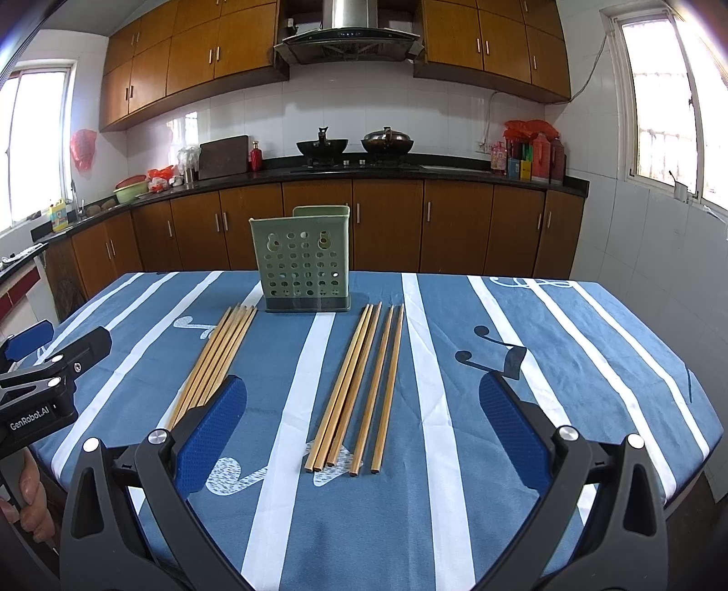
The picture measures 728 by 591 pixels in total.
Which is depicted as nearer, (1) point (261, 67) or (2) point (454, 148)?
(1) point (261, 67)

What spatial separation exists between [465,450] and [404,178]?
1.407 metres

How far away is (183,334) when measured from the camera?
0.353 meters

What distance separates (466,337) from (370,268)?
1.296 meters

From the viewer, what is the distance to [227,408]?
93 mm

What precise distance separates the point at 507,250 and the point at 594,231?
0.678 m

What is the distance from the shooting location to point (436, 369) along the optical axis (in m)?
0.307

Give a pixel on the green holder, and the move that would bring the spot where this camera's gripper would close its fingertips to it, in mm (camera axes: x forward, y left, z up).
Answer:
(302, 261), offset (249, 85, 83)

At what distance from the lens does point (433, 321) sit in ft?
1.297

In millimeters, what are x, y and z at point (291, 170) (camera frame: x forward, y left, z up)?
(1540, 433, 754)

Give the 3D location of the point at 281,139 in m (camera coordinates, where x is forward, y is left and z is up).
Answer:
(1.755, 0.594, 1.131)

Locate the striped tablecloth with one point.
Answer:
(569,363)

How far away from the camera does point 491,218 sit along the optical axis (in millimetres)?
1486

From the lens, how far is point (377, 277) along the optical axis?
521 mm

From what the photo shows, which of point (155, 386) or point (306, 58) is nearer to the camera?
point (155, 386)

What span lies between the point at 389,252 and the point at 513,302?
1175 millimetres

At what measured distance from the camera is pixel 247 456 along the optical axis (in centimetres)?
20.1

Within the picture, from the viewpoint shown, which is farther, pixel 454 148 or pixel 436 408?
pixel 454 148

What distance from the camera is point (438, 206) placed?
146.0 centimetres
